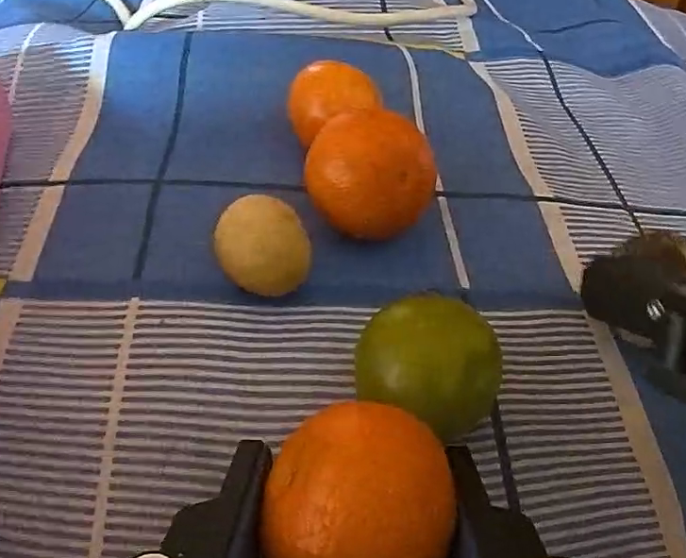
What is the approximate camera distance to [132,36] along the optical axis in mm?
224

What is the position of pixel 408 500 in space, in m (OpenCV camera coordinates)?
(0.011, 0.037, 0.091)

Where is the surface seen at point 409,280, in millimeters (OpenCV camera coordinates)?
(19, 1, 167)

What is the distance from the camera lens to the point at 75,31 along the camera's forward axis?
8.87 inches

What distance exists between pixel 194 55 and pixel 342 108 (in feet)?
0.266

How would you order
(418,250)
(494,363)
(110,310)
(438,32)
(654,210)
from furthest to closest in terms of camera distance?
(438,32) > (654,210) > (418,250) > (110,310) > (494,363)

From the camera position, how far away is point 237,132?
0.679 ft

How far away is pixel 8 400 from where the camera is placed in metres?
0.125

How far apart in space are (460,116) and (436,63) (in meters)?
0.041

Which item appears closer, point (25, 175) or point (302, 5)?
point (25, 175)

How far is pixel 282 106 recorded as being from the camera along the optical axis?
0.218 metres

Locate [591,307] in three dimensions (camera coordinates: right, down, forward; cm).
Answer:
(7.1, 0.8, 15.6)

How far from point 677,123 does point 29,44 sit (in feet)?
1.014

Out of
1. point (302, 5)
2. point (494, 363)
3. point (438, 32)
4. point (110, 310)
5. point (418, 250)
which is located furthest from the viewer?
point (438, 32)

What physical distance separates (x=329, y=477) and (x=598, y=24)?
1.116ft

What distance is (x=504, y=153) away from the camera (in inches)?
8.50

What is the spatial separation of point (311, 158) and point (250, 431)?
0.263 feet

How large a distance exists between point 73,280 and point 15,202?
48 mm

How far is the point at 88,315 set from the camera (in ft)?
0.480

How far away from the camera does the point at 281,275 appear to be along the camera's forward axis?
0.496ft

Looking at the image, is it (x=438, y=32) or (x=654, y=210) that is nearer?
(x=654, y=210)

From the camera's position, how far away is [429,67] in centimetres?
25.0

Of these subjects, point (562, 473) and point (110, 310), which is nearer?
point (562, 473)
